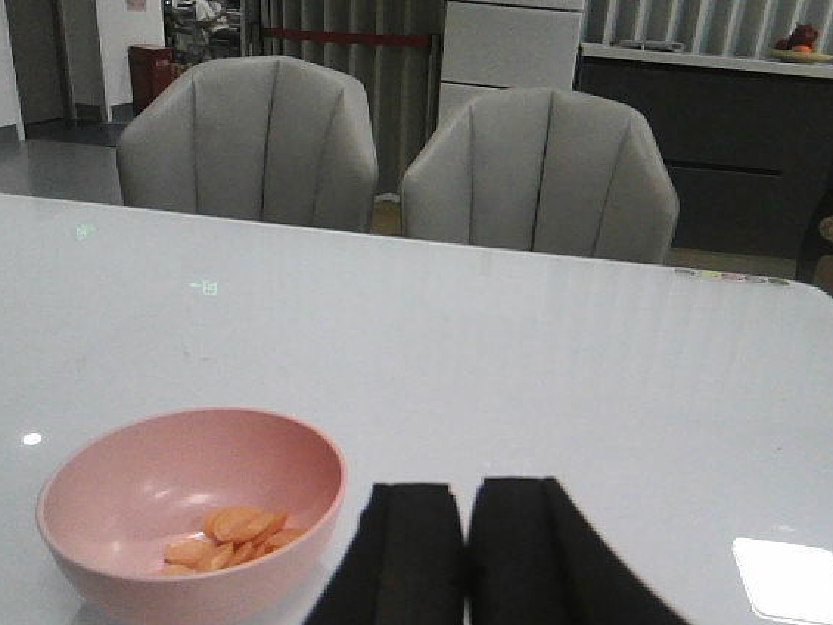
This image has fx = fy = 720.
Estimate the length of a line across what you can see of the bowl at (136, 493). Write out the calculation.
True size ~ 12.3 cm
Edge pixels: (37, 519), (335, 519)
Apparent size = 335 - 37 = 298 px
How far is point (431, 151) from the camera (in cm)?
126.9
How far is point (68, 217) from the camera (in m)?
0.899
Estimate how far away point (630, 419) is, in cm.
54.7
